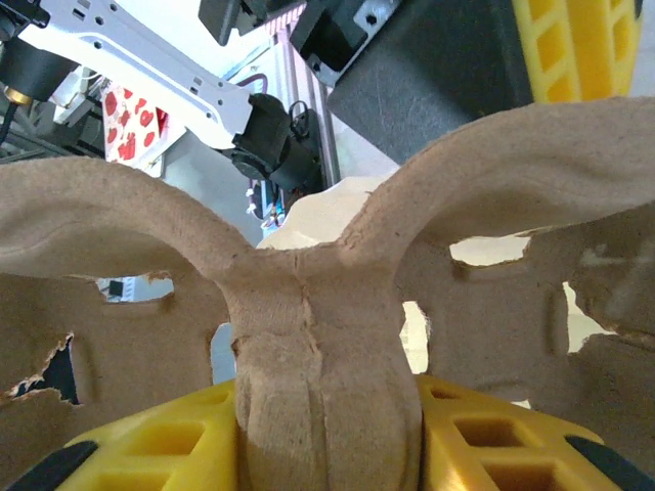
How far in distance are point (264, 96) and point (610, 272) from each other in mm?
413

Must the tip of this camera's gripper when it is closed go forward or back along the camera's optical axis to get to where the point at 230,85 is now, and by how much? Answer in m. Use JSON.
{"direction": "forward", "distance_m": 0.321}

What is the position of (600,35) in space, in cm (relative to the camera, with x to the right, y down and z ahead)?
(6.5, -5.0, 9.3)

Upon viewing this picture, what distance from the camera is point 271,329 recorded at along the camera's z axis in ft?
0.220

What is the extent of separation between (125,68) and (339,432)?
15.03 inches

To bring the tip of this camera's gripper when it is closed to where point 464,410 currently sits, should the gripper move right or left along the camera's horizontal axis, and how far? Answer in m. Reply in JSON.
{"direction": "right", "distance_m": 0.024}

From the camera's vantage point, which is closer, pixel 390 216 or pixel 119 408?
pixel 390 216

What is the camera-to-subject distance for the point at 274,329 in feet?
0.219

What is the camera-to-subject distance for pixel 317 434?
0.206 feet

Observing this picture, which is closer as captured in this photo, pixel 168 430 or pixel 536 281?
pixel 168 430

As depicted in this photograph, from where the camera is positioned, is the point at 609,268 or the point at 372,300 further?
the point at 609,268

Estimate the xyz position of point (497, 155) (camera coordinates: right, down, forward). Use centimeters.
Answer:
(2.7, -1.4, 6.2)

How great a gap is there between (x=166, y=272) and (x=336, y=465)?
5.9 centimetres

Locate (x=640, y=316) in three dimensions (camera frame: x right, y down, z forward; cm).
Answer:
(8.3, 1.8, 10.4)

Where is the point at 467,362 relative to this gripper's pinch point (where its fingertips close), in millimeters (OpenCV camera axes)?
(36, -5, 12)

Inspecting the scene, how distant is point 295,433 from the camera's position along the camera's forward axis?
0.206 feet

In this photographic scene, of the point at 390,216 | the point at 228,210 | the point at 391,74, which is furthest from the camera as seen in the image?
the point at 228,210

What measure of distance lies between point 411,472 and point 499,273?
0.054 m

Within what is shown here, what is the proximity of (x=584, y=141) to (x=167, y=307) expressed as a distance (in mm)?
92

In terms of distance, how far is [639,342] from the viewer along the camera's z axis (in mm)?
107

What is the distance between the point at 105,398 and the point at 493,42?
119 mm

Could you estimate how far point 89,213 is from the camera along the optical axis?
65mm

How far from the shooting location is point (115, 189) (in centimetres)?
6.1

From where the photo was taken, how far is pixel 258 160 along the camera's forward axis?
462mm

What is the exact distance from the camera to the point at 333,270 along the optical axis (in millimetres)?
65

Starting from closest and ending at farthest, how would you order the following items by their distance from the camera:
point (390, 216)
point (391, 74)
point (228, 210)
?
point (390, 216) → point (391, 74) → point (228, 210)

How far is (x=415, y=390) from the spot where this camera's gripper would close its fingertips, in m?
0.030
